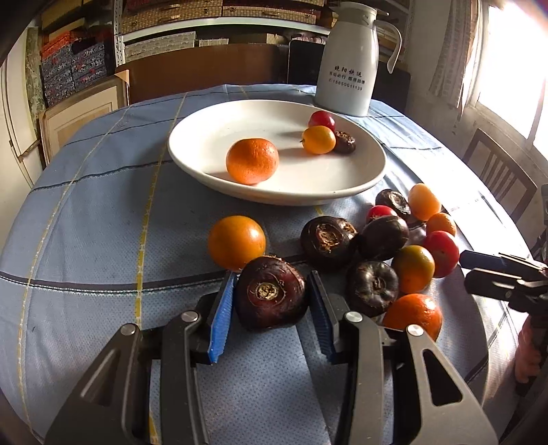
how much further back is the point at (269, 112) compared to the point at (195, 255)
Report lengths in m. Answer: About 0.160 meters.
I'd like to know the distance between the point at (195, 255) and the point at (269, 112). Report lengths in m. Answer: About 0.267 meters.
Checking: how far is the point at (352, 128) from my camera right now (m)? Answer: About 0.273 meters.
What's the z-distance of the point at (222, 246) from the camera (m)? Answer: About 0.124 meters.
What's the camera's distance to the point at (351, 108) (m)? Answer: About 0.407 meters.
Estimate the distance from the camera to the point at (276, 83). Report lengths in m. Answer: About 1.006 meters.
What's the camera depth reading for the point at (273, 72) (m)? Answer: About 0.960 meters.
